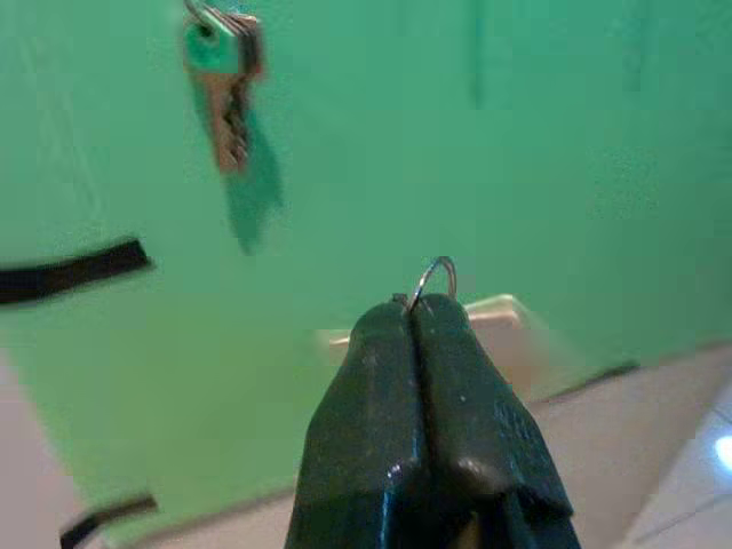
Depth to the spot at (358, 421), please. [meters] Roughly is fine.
0.06 m.
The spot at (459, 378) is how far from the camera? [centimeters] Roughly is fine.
7 cm.
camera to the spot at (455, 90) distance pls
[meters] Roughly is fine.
0.22 m.
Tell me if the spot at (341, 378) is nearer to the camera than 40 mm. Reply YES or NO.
NO.
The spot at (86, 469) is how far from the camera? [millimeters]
247 mm.
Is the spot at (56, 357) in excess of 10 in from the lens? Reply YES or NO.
NO.
